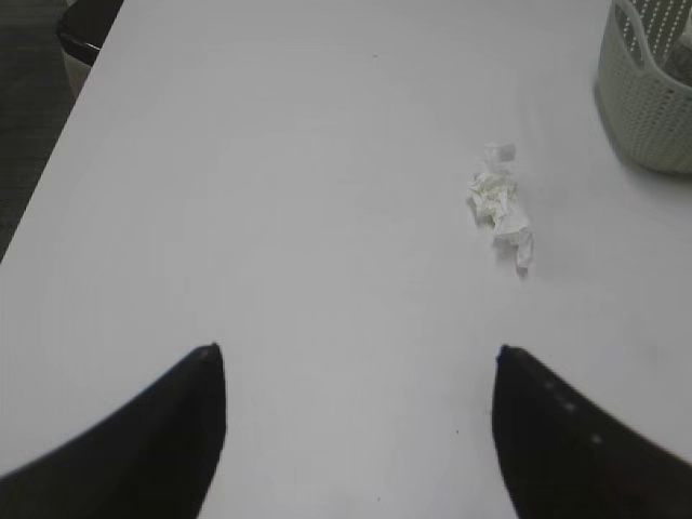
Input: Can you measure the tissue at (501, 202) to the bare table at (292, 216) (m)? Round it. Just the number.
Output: 0.16
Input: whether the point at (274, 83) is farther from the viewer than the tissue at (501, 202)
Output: yes
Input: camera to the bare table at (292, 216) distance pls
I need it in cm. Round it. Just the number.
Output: 42
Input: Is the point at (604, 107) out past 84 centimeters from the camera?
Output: no
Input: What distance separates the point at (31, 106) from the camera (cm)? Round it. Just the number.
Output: 159
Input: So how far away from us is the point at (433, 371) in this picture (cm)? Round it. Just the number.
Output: 34
